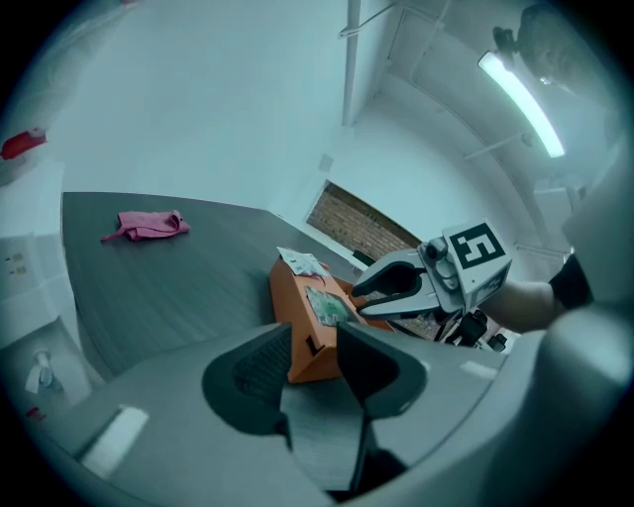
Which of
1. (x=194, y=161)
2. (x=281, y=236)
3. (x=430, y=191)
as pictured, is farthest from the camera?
(x=430, y=191)

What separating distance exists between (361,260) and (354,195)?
82.8 centimetres

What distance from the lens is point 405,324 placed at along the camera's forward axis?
84.33 inches

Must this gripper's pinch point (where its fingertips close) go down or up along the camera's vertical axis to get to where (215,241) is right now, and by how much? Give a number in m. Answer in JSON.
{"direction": "up", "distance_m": 0.081}

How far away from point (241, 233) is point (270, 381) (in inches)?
18.74

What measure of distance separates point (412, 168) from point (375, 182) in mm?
539

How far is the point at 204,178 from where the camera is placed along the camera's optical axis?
478mm

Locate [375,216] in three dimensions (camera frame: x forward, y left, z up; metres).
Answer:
(1.849, -0.826, 0.474)

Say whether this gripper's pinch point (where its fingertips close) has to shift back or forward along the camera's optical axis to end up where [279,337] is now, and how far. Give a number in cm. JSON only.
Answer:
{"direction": "back", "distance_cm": 2.9}

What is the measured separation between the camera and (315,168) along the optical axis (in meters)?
1.580

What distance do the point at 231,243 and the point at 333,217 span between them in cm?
170.0

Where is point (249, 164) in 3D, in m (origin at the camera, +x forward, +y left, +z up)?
(0.664, 0.324, 0.446)

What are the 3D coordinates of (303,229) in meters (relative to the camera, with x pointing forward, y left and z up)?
(1.320, 0.084, 0.207)

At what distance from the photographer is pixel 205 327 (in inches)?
5.75

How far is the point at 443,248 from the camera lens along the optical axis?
0.460ft

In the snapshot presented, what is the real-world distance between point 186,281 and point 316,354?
0.208 metres

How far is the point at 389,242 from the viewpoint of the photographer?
1.884m

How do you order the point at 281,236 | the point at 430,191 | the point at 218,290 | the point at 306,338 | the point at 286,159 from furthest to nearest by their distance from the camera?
the point at 430,191
the point at 286,159
the point at 281,236
the point at 218,290
the point at 306,338

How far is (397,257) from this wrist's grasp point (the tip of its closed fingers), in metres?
0.138

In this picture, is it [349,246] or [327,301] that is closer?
[327,301]

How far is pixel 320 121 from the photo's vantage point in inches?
38.12

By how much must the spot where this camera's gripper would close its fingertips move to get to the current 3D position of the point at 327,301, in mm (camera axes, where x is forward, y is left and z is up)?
(114, -14, -23)

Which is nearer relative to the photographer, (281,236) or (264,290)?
(264,290)

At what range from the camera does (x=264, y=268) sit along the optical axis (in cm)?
35.2

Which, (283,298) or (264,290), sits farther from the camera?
(264,290)

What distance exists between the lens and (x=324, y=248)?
1016mm

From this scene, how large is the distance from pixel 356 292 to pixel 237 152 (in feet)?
2.357
